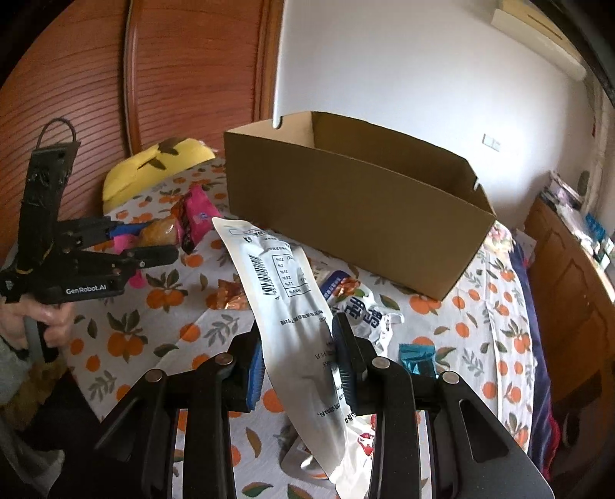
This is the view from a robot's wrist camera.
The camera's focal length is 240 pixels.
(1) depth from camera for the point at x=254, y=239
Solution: 124mm
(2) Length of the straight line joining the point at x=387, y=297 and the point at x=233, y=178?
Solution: 233mm
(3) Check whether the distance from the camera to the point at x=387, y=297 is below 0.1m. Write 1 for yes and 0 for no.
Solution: 0
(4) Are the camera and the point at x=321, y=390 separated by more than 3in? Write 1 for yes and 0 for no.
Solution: 1
